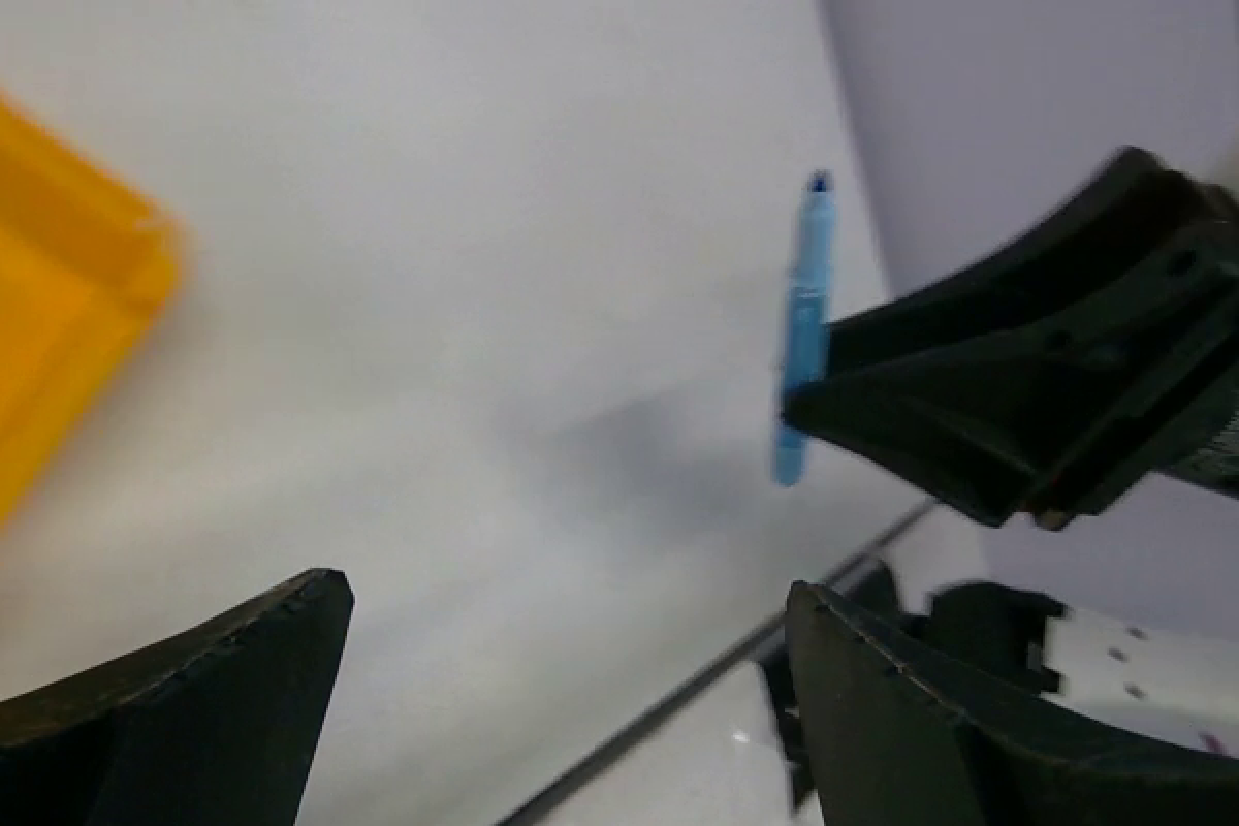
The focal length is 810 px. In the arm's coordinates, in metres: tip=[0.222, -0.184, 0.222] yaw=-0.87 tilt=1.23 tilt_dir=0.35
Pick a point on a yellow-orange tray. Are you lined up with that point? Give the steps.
Yellow-orange tray: at (54, 263)
Going straight down, the gripper lands at: (185, 629)
Error right in the picture ≈ -0.059 m
Error up in the picture ≈ 0.123 m
Picture right, in the arm's axes = (cos(yaw), sin(yaw)) = (cos(-0.87), sin(-0.87)) = (0.645, -0.764)
Picture up, in the arm's axes = (-sin(yaw), cos(yaw)) = (0.764, 0.645)
Move = error right × picture right + error up × picture up = -0.059 × (0.645, -0.764) + 0.123 × (0.764, 0.645) = (0.056, 0.124) m
Goal = tip + move = (0.222, -0.184) + (0.056, 0.124) = (0.278, -0.060) m
Length of the move = √(0.056² + 0.124²) = 0.136 m
Lined up (within 0.02 m)? 0.136 ≥ 0.02, so no
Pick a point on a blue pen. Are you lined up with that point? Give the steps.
Blue pen: at (808, 283)
Going straight down, the gripper lands at: (185, 629)
Error right in the picture ≈ 0.113 m
Error up in the picture ≈ 0.108 m
Picture right, in the arm's axes = (cos(yaw), sin(yaw)) = (cos(-0.87), sin(-0.87)) = (0.645, -0.764)
Picture up, in the arm's axes = (-sin(yaw), cos(yaw)) = (0.764, 0.645)
Move = error right × picture right + error up × picture up = 0.113 × (0.645, -0.764) + 0.108 × (0.764, 0.645) = (0.155, -0.017) m
Goal = tip + move = (0.222, -0.184) + (0.155, -0.017) = (0.377, -0.201) m
Length of the move = √(0.155² + (-0.017)²) = 0.156 m
Lined up (within 0.02 m)? 0.156 ≥ 0.02, so no
